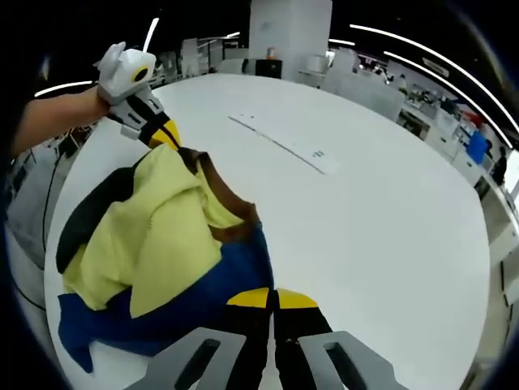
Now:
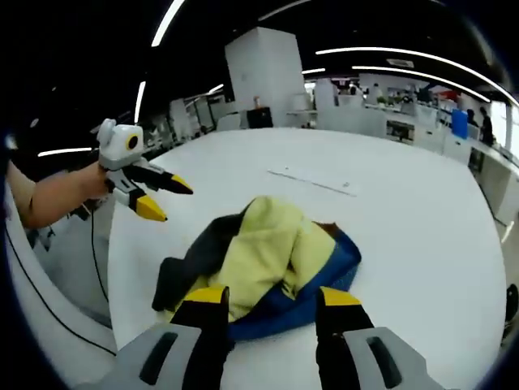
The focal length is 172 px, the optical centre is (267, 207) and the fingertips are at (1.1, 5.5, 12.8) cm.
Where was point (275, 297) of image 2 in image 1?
[124, 299]
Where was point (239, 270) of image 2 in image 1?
[98, 253]
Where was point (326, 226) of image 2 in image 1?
[243, 208]
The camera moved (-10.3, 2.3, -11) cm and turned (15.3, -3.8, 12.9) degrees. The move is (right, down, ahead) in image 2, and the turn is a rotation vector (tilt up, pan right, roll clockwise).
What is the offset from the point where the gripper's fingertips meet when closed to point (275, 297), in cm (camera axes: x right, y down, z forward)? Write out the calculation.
Same point in image 1: (124, 299)
Lens distortion: too large to triangulate
Depth ≈ 18.0 cm
Right of the camera ≈ 0.9 cm
Down from the camera ≈ 10.4 cm
From the fingertips = (right, down, depth) − fingertips = (0.9, 10.4, 18.0) − (1.1, 5.5, 12.8) = (-0.2, 4.9, 5.2) cm
Would closing now pinch that exact spot? no
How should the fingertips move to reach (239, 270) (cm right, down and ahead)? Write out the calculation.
Same point in image 1: (98, 253)
Lens distortion: too large to triangulate
Depth ≈ 19.9 cm
Right of the camera ≈ -3.4 cm
Down from the camera ≈ 7.6 cm
From the fingertips = (right, down, depth) − fingertips = (-3.4, 7.6, 19.9) − (1.1, 5.5, 12.8) = (-4.5, 2.1, 7.1) cm
Would closing now pinch that exact spot? no
